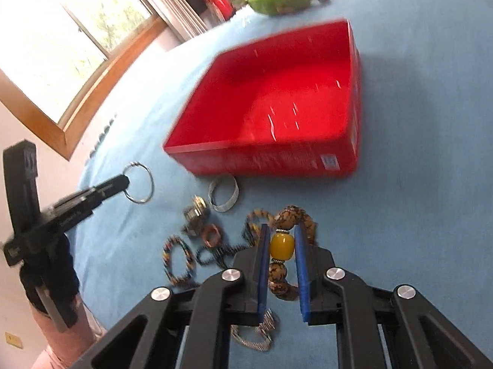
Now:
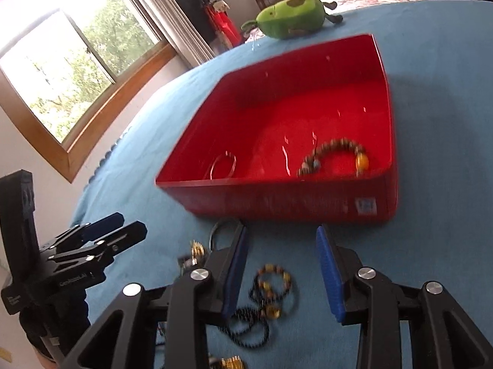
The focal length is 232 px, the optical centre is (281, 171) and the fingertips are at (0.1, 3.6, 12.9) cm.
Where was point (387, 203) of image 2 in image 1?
[347, 159]
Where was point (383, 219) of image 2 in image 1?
[345, 173]
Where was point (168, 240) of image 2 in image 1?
[173, 198]
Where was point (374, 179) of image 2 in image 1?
[335, 139]
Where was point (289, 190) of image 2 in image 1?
[271, 148]
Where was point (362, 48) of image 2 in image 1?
[339, 32]
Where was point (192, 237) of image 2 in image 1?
[193, 193]
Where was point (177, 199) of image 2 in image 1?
[180, 162]
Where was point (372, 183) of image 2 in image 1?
[334, 142]
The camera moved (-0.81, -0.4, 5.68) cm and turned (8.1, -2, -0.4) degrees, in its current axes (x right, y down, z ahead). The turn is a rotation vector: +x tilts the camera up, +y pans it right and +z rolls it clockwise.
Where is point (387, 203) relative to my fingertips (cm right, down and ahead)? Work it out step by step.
Match in image 1: (347, 159)
Lens distortion: too large to triangulate
Depth ≈ 15.4 cm
Right of the camera ≈ 7.6 cm
Down from the camera ≈ 2.3 cm
From the fingertips = (right, down, depth) - fingertips = (7.6, 2.3, 15.4) - (0.1, 3.6, 12.9) = (7.5, -1.3, 2.5) cm
Is that point where the fingertips would close? no
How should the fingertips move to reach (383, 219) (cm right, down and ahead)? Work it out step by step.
Match in image 1: (345, 173)
Lens distortion: too large to triangulate
Depth ≈ 17.1 cm
Right of the camera ≈ 8.2 cm
Down from the camera ≈ 3.9 cm
From the fingertips = (right, down, depth) - fingertips = (8.2, 3.9, 17.1) - (0.1, 3.6, 12.9) = (8.1, 0.3, 4.2) cm
Is that point where the fingertips would close? no
